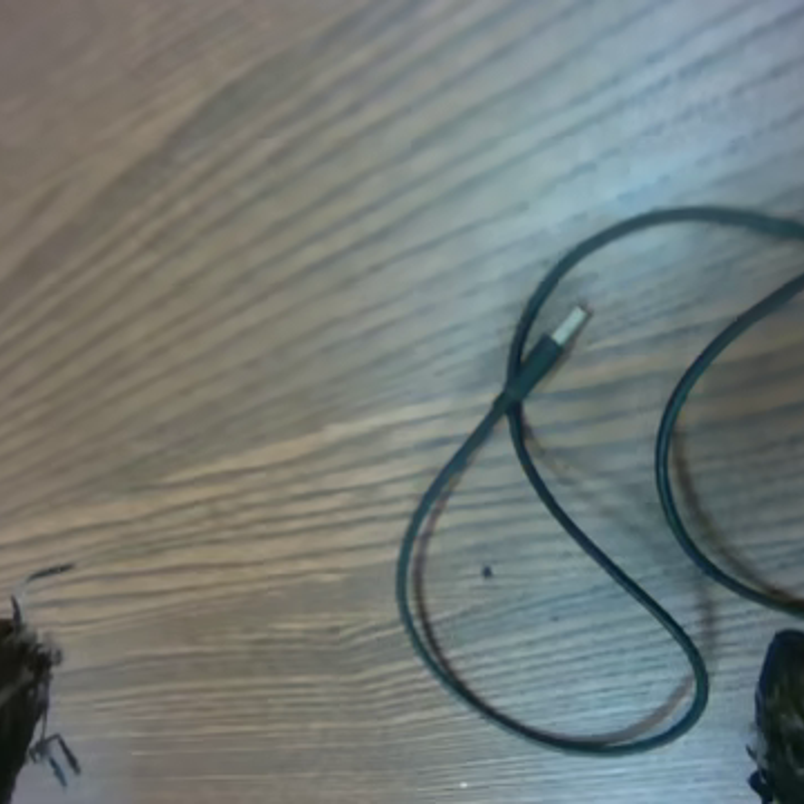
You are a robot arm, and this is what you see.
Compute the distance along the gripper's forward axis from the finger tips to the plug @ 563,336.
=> The plug @ 563,336 lies ahead of the gripper tips, along the gripper axis, by 0.123m.
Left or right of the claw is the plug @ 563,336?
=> Horizontally, the plug @ 563,336 is offset from the gripper to the right.
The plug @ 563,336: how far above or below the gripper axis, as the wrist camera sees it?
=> The vertical component of the plug @ 563,336's offset from the gripper axis, in the wrist image, is 0.002m up.
